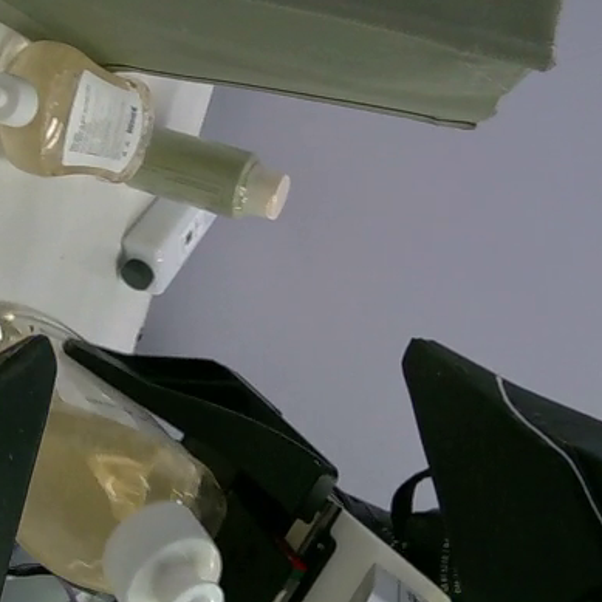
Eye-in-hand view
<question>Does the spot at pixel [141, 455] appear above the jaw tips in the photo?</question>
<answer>No.</answer>
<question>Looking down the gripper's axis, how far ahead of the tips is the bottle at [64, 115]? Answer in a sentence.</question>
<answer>In the pointing direction, the distance still to close between the jaws and the bottle at [64, 115] is 0.254 m.</answer>
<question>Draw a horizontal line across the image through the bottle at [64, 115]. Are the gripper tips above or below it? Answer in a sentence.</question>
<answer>In the image, the gripper tips are below the bottle at [64, 115].</answer>
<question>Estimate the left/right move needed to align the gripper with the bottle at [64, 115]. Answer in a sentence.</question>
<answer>With respect to the gripper tips, the lateral displacement of the bottle at [64, 115] is 0.117 m to the left.</answer>
